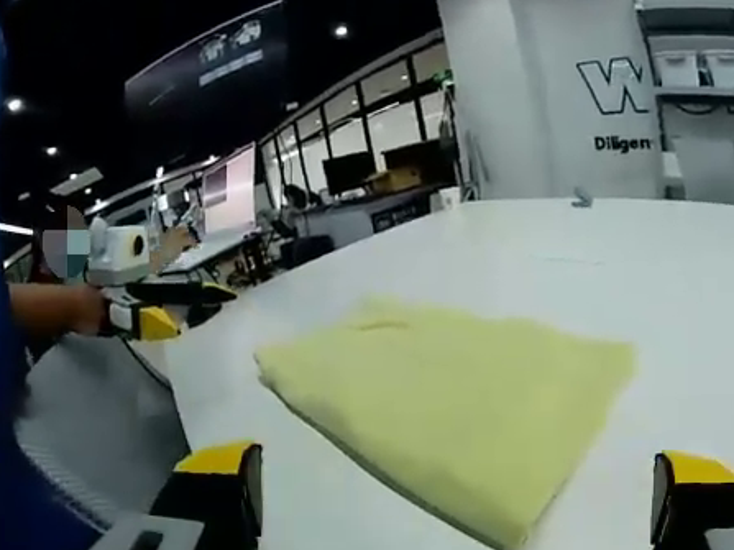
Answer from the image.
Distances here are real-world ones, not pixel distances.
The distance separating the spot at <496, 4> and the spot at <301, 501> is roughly 3.2 m.
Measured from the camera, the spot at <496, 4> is 2.0 m away.
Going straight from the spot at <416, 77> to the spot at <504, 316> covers 4.2 m.
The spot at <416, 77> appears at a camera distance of 3.7 m.
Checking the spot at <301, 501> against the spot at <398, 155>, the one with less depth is the spot at <301, 501>.
